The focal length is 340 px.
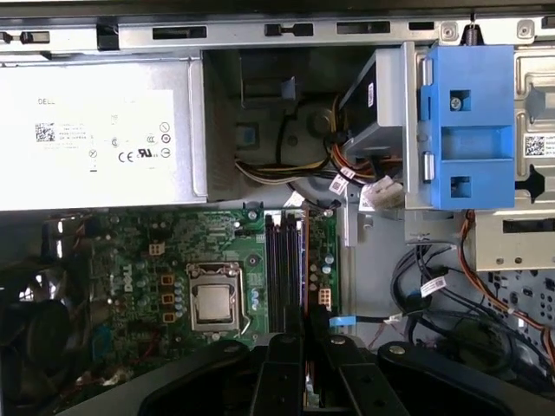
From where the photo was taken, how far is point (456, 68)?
0.555ft

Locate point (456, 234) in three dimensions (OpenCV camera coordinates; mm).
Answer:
(150, 19, 286)

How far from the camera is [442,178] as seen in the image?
17.2 centimetres

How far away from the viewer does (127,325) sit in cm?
33.1

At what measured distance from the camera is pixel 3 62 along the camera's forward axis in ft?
0.58

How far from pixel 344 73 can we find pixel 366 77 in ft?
0.16

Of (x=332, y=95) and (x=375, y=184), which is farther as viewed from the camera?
(x=332, y=95)

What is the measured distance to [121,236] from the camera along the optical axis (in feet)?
1.08

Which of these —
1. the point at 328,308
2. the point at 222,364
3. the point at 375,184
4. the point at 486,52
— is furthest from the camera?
the point at 328,308

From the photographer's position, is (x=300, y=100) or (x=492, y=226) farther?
(x=300, y=100)

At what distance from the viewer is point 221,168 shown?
23.3cm

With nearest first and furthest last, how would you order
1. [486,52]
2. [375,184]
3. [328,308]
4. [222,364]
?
[222,364]
[486,52]
[375,184]
[328,308]

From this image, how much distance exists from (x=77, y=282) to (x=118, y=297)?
2.74 inches

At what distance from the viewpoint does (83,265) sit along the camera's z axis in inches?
10.79

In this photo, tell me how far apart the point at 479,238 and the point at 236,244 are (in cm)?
20.9

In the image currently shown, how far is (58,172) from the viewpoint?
182 mm

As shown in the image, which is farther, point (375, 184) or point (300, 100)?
point (300, 100)

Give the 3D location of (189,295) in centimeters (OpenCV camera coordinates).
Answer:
(-8.5, 8.1, 32.9)

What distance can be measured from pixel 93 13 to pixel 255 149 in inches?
7.26

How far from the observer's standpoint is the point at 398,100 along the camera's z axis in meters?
0.18

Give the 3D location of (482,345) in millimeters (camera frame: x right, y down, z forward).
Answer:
(187, 122, 310)
